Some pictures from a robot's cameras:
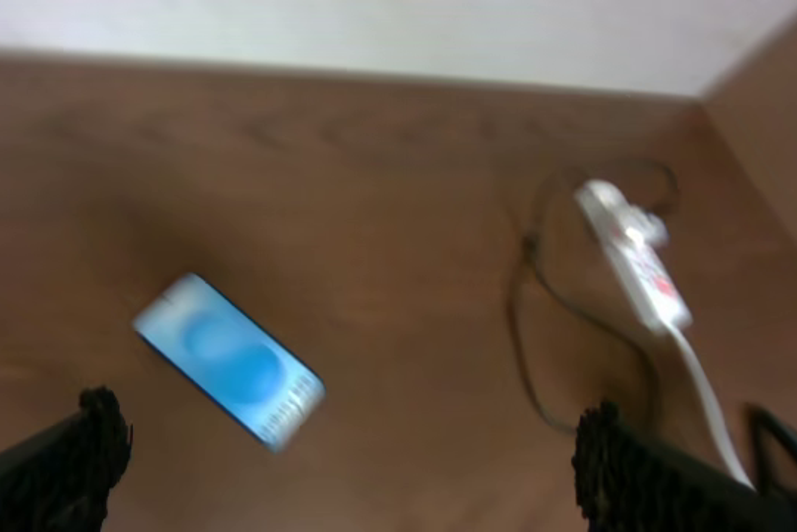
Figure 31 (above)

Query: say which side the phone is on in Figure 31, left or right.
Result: Left.
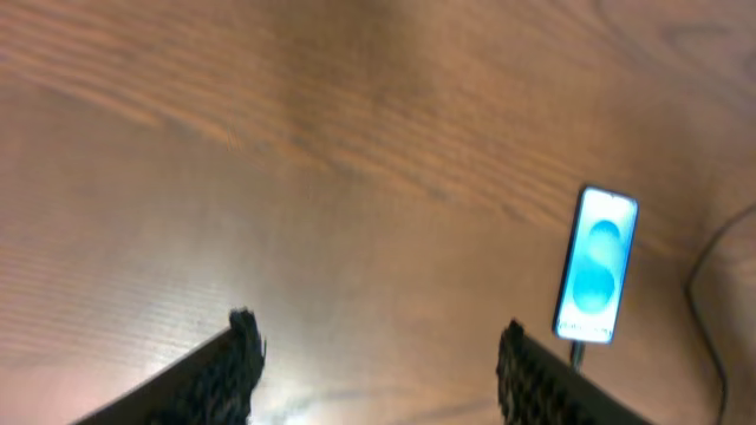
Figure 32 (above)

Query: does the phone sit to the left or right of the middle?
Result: Right.
